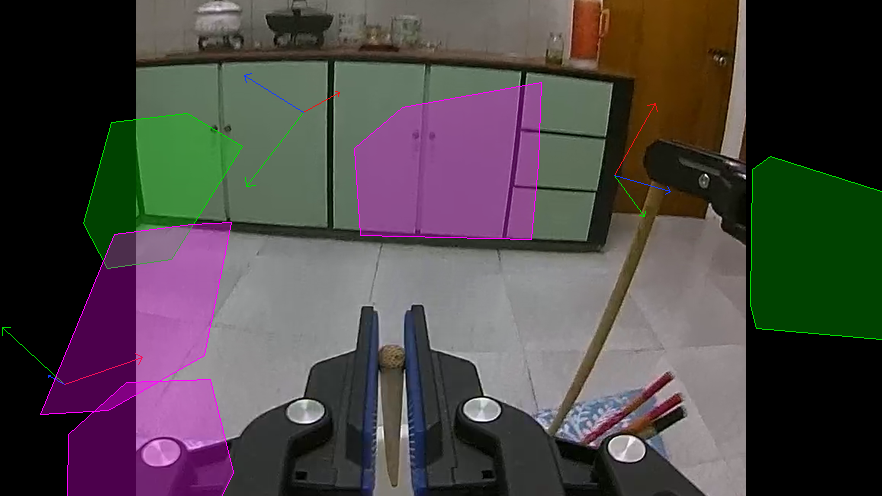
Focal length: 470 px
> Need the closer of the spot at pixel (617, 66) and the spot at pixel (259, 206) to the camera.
the spot at pixel (259, 206)
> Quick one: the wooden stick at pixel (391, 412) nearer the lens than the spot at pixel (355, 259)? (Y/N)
Y
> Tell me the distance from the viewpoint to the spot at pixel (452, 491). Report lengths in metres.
0.07 m
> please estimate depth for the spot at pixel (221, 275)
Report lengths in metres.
1.61 m
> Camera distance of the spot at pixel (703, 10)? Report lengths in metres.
2.04 m
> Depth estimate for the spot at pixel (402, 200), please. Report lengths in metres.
1.89 m
